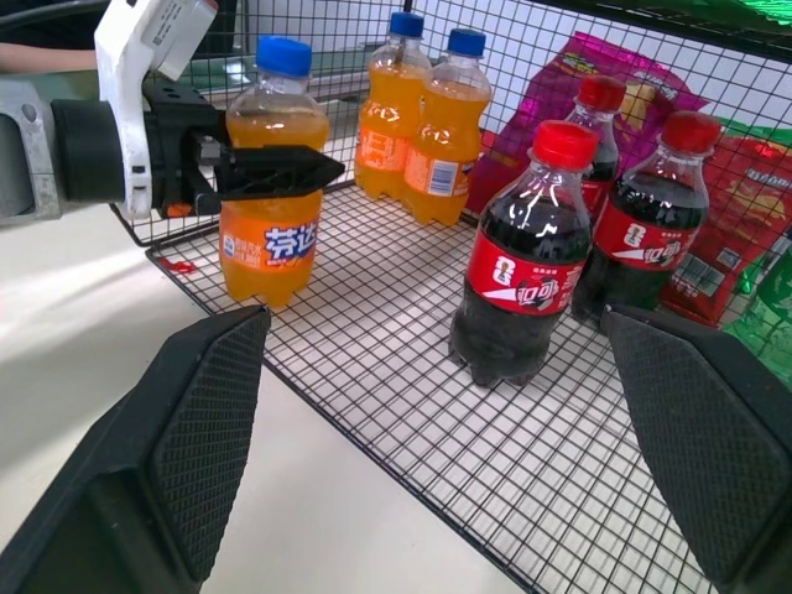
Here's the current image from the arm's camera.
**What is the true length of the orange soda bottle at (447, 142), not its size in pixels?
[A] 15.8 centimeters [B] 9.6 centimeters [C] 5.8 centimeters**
[A] 15.8 centimeters

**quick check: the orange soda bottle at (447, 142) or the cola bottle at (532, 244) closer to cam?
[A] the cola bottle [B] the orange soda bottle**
[A] the cola bottle

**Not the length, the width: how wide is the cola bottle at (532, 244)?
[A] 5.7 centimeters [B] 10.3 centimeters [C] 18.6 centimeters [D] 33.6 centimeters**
[A] 5.7 centimeters

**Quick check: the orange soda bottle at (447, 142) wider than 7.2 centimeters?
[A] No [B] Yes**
[A] No

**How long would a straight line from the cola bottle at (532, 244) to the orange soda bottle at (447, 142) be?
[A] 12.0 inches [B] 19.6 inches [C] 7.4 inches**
[C] 7.4 inches

